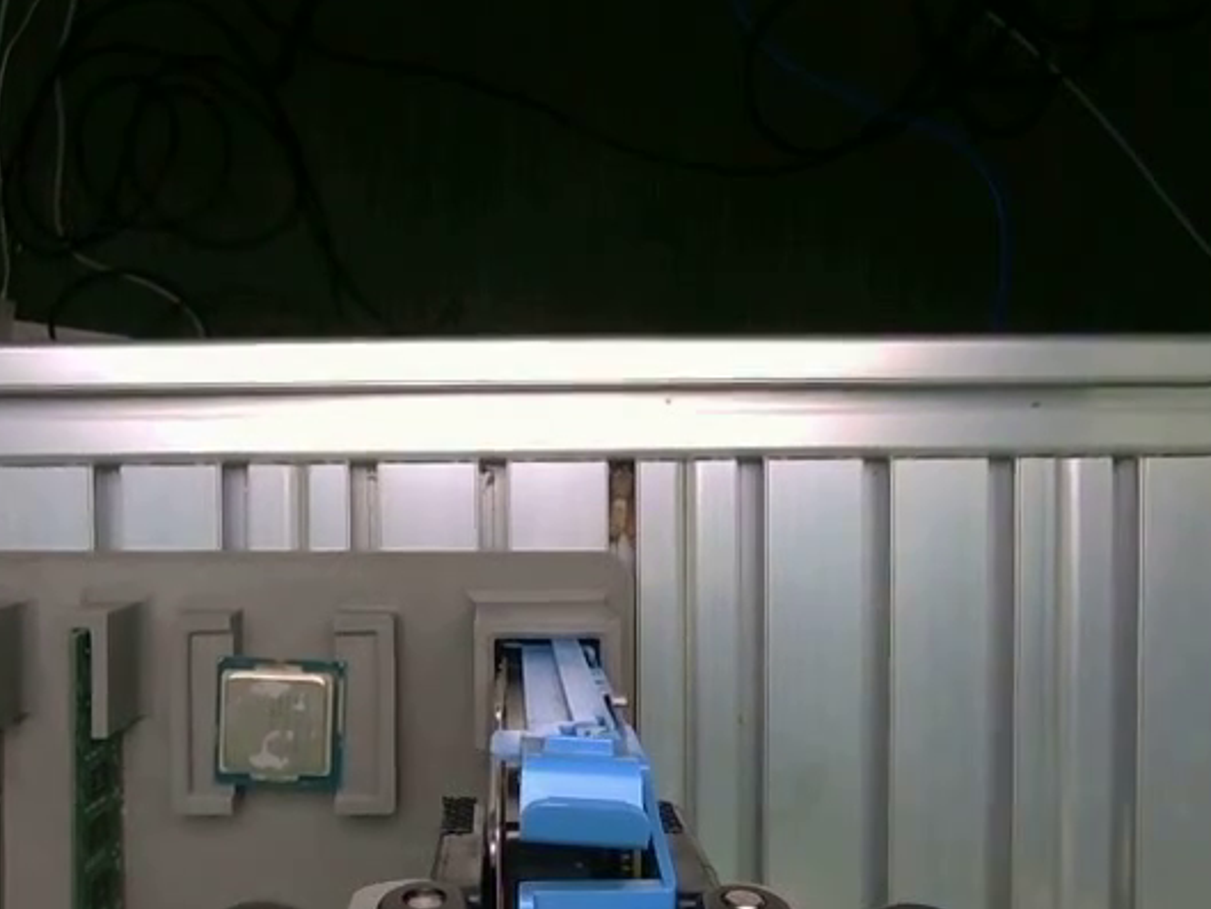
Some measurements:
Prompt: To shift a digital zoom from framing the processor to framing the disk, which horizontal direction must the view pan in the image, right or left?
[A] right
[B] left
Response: [A]

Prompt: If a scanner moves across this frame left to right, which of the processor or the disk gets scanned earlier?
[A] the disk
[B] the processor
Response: [B]

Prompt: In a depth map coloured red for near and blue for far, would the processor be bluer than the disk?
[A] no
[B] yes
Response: [B]

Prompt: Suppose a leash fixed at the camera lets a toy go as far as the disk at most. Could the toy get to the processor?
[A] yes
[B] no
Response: [B]

